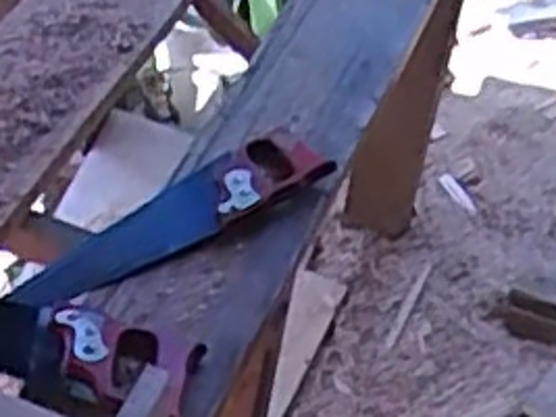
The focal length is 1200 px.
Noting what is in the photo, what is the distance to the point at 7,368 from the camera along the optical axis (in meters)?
0.976

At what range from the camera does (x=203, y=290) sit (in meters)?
1.052

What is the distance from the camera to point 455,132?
7.315ft

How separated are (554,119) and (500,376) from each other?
0.628 m

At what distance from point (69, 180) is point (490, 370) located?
0.769 metres

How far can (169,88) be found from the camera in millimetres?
2255

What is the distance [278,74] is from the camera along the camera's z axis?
4.232 ft

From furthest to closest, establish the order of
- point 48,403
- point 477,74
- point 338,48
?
point 477,74 > point 338,48 > point 48,403

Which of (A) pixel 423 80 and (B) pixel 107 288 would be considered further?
(A) pixel 423 80

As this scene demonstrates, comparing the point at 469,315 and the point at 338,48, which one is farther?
the point at 469,315

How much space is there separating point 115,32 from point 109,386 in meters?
0.490

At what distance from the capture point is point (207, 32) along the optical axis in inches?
91.64

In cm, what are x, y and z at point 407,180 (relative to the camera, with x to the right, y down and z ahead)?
(20.9, -4.6, 197.1)

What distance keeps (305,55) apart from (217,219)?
29.6 cm

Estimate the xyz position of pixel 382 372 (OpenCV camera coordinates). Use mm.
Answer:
(159, 251, 1858)

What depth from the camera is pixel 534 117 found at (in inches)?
88.55

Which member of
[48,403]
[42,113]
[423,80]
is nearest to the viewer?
[48,403]

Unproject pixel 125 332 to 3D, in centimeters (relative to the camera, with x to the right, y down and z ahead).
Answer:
(-12.5, 10.2, 98.4)

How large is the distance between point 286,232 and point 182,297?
0.390 ft

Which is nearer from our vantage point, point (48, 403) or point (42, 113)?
point (48, 403)

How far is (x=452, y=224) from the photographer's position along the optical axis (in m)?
2.049

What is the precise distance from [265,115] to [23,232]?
11.07 inches

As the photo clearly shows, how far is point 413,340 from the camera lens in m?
1.885
